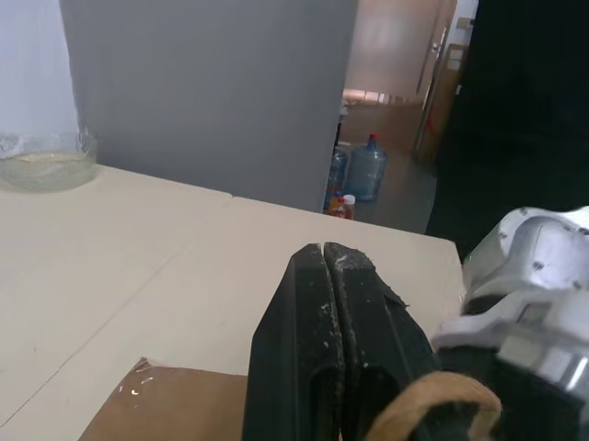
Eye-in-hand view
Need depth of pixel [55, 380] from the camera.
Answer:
299mm
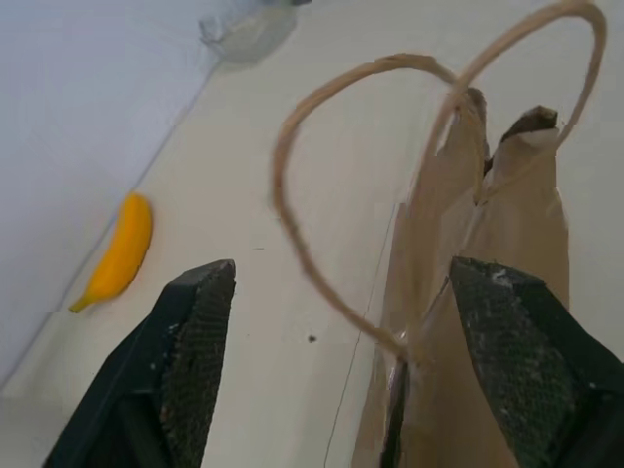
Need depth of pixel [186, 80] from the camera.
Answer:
661mm
